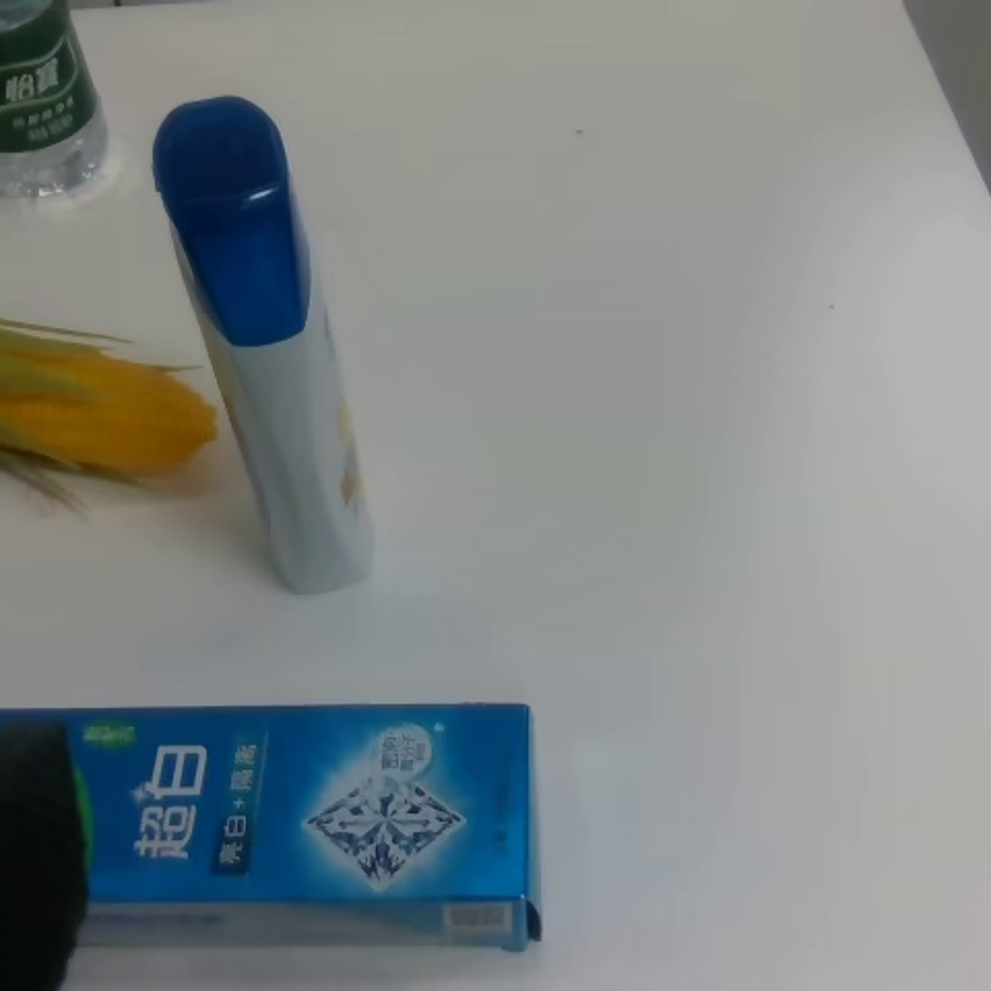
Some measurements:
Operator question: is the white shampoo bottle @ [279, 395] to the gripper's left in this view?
Yes.
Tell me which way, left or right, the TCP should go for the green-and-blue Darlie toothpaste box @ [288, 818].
Should be left.
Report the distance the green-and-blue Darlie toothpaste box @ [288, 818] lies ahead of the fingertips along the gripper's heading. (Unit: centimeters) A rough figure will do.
The green-and-blue Darlie toothpaste box @ [288, 818]: 19 cm.
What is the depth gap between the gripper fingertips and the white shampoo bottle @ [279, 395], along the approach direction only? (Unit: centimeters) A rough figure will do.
Roughly 23 cm ahead of the tips.
